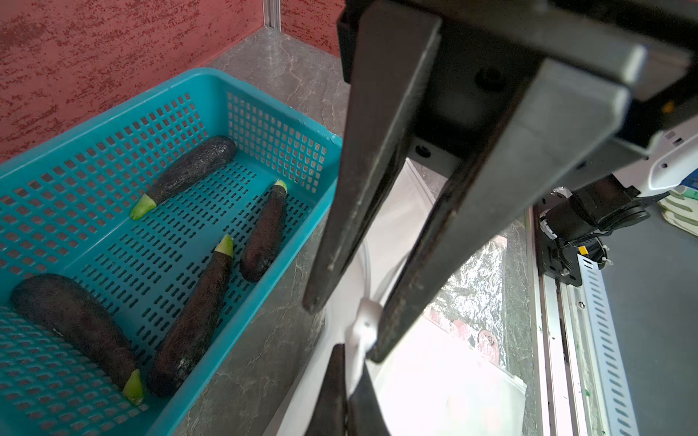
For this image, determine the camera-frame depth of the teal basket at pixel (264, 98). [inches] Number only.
13.3
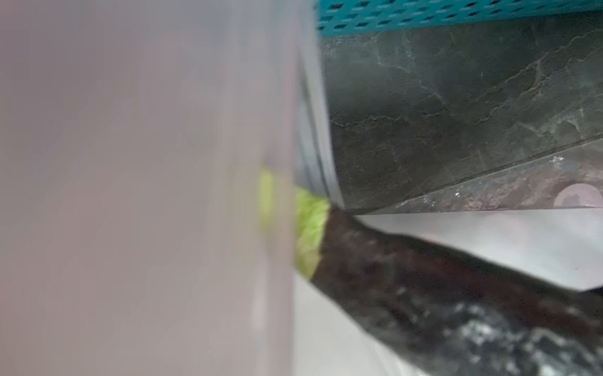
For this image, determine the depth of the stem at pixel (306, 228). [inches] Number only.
3.5
